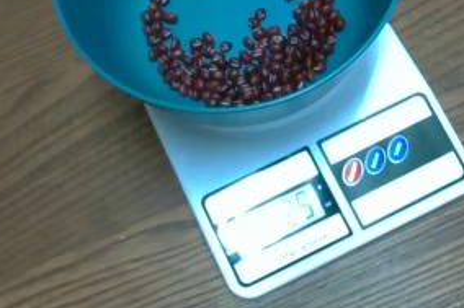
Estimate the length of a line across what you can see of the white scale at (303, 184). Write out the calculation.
True span ≈ 15.2 cm
Edges: (191, 208), (431, 88)
Span in the image = √((431 − 191)² + (208 − 88)²) = 268 px
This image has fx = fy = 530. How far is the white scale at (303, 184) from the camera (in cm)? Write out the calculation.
Distance from the camera = focal length × true span / span in the image = 530 × 15.2 / 268 = 30.1 cm
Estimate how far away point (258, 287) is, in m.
0.288
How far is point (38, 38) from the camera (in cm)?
35.8
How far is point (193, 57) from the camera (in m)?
0.297
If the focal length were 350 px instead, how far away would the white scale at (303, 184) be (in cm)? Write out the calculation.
Distance from the camera = focal length × true span / span in the image = 350 × 15.2 / 268 = 19.9 cm
